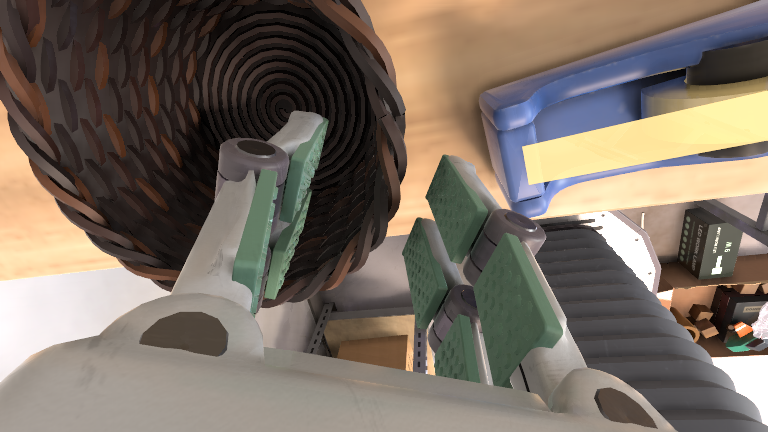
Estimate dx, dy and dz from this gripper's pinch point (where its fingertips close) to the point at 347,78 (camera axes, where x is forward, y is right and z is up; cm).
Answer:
(6.6, -1.5, 7.7)

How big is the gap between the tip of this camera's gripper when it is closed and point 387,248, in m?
1.10

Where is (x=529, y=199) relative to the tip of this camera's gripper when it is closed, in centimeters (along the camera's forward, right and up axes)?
(3.7, 7.6, 0.7)

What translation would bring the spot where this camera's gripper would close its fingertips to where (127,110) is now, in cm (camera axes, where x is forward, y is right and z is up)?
(4.2, -12.2, 5.1)

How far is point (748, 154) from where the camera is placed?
0.15m

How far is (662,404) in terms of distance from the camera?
17.08 inches

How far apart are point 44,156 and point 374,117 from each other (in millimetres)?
150

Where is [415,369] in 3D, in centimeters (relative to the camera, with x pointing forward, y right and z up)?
(100.3, 9.2, -44.8)

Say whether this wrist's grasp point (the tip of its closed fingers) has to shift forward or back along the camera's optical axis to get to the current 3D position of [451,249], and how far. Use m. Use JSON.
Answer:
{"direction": "back", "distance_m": 0.022}

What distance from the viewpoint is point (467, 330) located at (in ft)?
0.32

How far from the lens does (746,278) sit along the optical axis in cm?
100.6

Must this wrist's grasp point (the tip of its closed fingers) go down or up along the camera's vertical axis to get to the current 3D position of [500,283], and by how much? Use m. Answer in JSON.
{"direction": "down", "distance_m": 0.017}

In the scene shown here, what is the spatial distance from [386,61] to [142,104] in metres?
0.14

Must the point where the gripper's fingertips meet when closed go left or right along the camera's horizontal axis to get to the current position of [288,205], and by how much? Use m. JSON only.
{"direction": "left", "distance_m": 0.021}

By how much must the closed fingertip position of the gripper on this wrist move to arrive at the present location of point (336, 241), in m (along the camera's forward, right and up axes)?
(0.040, -0.018, -0.014)

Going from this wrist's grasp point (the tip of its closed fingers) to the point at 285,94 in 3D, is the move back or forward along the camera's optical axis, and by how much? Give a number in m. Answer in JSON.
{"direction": "forward", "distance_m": 0.075}

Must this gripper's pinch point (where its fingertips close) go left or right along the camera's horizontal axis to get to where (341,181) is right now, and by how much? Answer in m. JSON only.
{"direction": "left", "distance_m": 0.022}

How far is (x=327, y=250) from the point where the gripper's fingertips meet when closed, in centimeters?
4.3

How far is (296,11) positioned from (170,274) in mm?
149

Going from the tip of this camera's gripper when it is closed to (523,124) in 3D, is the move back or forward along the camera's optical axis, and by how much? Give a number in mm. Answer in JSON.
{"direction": "forward", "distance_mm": 21}
